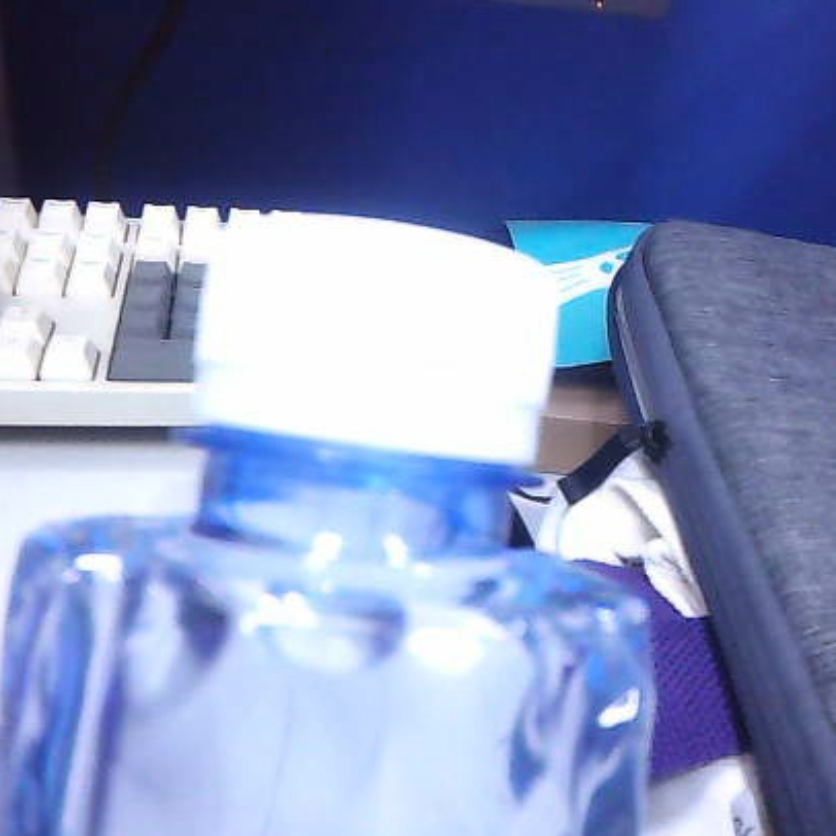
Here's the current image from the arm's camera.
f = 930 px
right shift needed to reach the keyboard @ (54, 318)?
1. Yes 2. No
2
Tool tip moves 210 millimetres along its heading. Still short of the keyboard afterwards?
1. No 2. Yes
2
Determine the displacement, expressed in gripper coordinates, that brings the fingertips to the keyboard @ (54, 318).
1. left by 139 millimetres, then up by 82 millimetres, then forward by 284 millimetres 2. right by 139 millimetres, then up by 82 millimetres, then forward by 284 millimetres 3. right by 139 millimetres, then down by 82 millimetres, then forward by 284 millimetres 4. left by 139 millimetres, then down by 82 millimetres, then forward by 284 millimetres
4
